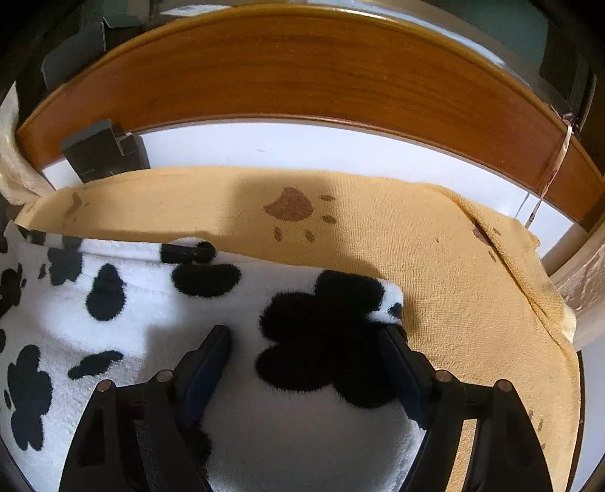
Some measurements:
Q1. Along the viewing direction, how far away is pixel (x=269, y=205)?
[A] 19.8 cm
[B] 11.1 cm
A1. [A] 19.8 cm

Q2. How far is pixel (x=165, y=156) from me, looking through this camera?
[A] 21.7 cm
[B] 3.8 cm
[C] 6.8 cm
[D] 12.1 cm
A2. [A] 21.7 cm

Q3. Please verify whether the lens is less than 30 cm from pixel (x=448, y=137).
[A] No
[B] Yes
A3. [B] Yes

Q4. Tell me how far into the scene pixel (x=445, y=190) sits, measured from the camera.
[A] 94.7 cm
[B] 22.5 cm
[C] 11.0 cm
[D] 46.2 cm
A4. [B] 22.5 cm

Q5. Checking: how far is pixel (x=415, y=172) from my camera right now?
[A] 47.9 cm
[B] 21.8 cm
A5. [B] 21.8 cm

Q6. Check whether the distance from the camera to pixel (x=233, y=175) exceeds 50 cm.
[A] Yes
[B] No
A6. [B] No

